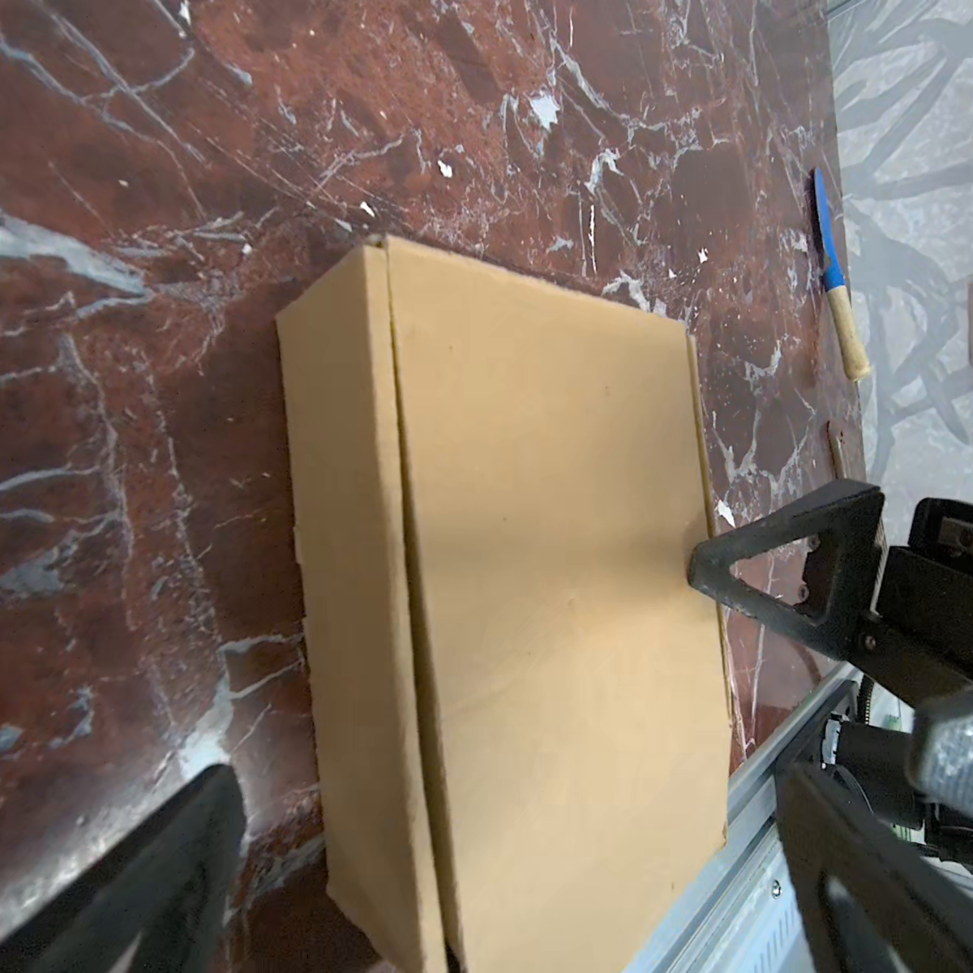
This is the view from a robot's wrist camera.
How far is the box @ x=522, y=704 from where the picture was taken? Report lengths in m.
about 0.138 meters
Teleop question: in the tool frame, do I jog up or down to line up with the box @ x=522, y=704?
down
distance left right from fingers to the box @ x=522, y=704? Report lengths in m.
right 0.004 meters
